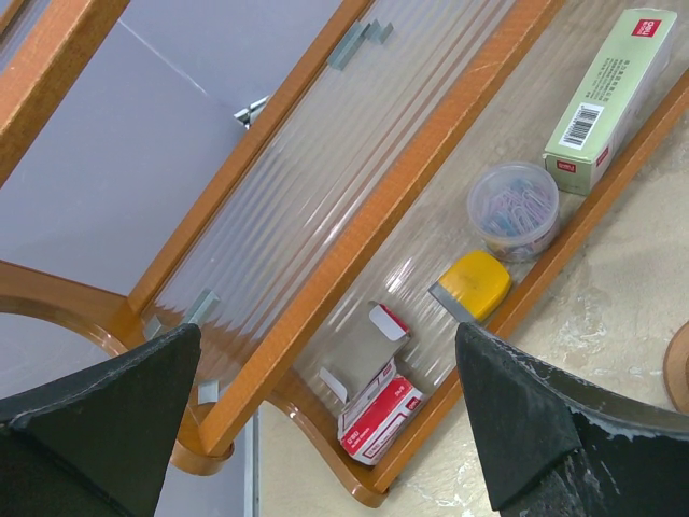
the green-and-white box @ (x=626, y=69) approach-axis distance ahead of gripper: 7.6 in
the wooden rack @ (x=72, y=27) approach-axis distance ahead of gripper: 2.2 in
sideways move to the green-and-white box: Right: 7.5 in
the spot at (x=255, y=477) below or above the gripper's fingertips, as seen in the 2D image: Below
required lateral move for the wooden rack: Left
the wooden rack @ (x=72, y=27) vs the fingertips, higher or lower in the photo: Higher
